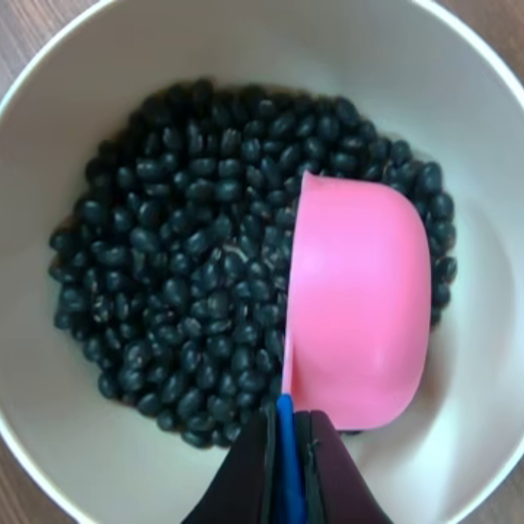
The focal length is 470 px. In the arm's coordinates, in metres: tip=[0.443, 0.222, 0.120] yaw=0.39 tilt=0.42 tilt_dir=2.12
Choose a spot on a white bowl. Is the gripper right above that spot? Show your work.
White bowl: at (384, 51)
Where the gripper would land: (311, 330)
Error right in the image ≈ 0.023 m
Error up in the image ≈ 0.095 m
Image right, in the arm's axes = (cos(yaw), sin(yaw)) = (cos(0.39), sin(0.39)) = (0.925, 0.380)
Image up, in the arm's axes = (-sin(yaw), cos(yaw)) = (-0.380, 0.925)
Move = error right × image right + error up × image up = 0.023 × (0.925, 0.380) + 0.095 × (-0.380, 0.925) = (-0.015, 0.097) m
New position = tip + move = (0.443, 0.222) + (-0.015, 0.097) = (0.428, 0.319) m
Distance to move = √((-0.015)² + 0.097²) = 0.098 m
Lined up (within 0.02 m)? 0.098 ≥ 0.02, so no
